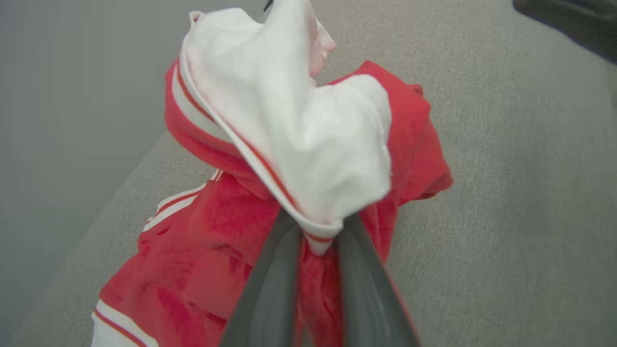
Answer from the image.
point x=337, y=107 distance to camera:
75mm
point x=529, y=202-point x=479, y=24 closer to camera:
Point x=529, y=202
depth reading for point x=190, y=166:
243mm
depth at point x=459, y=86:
262mm
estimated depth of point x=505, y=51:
284mm
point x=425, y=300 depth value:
168mm
